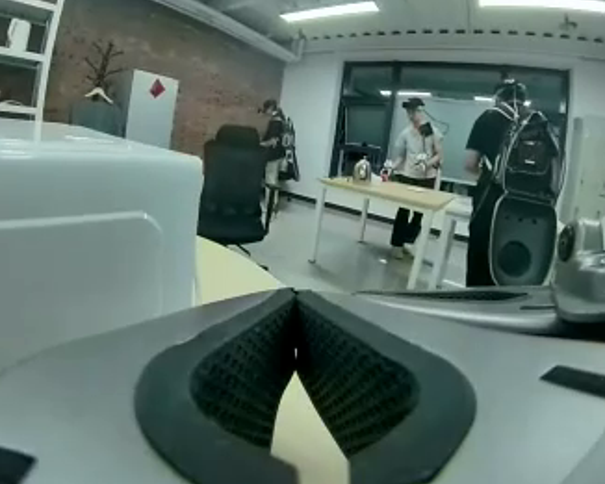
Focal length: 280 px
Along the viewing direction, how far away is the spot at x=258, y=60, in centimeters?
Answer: Roughly 391.2 cm.
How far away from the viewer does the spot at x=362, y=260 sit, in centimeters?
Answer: Somewhere near 280.1 cm.
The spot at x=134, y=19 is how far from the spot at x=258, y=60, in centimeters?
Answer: Close to 221.9 cm.
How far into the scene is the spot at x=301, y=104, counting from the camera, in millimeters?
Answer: Around 4498 mm.
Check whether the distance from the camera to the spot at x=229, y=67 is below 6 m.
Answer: Yes
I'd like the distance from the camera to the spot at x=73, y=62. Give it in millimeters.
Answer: Around 1894 mm.
